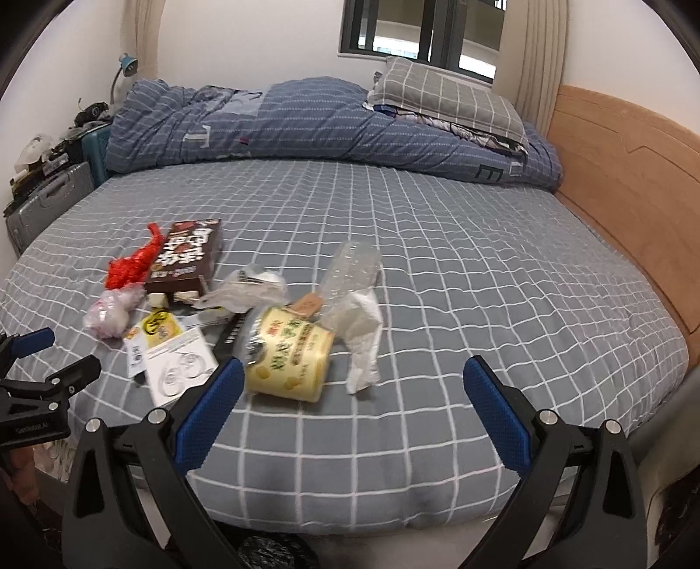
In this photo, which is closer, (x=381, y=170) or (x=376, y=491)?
(x=376, y=491)

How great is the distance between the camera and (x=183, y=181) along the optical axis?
0.69 metres

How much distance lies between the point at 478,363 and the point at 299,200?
580 millimetres

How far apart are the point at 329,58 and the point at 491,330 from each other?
1.28m

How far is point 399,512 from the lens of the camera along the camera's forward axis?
0.17 meters

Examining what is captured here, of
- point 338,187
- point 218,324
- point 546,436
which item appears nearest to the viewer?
point 546,436

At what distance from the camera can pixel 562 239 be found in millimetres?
616

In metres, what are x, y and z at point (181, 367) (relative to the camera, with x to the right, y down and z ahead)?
(-0.157, 0.074, 0.197)

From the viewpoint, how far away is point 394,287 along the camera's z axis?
38.0 centimetres

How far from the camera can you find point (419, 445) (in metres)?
0.21

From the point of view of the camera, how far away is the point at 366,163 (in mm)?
894

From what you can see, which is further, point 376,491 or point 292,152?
point 292,152

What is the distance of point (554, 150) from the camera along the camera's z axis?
877mm

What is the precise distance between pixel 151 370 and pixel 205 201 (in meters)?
0.51

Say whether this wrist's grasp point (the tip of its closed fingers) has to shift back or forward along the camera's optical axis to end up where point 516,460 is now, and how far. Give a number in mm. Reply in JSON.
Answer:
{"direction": "back", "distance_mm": 72}

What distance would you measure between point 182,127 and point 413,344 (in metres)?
1.08

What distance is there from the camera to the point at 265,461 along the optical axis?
0.605 ft

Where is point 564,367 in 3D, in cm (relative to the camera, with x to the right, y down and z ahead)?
(27.8, 11.0, 26.9)

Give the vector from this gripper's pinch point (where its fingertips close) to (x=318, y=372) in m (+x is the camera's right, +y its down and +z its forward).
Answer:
(-0.030, 0.031, 0.071)

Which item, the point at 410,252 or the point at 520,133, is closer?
the point at 410,252

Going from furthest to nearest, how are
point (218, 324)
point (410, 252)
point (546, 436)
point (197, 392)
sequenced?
1. point (410, 252)
2. point (218, 324)
3. point (197, 392)
4. point (546, 436)

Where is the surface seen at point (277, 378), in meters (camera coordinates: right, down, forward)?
(-0.062, 0.073, 0.196)

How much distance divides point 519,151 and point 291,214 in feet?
3.02

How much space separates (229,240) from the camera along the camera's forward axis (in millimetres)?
436

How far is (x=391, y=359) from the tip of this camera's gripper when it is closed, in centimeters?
16.5

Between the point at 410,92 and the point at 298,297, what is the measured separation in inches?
35.37

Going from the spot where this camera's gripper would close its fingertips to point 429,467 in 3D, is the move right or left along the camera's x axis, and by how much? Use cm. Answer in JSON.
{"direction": "right", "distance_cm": 6.5}
